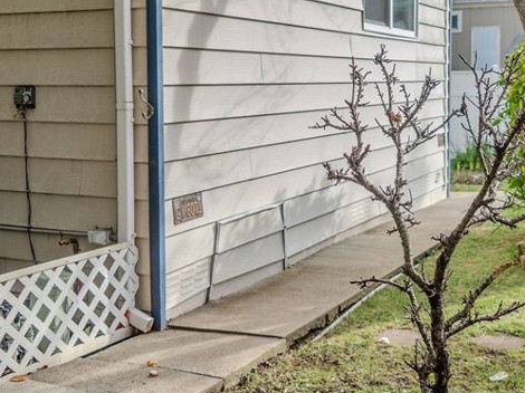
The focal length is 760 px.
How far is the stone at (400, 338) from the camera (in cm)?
412.1
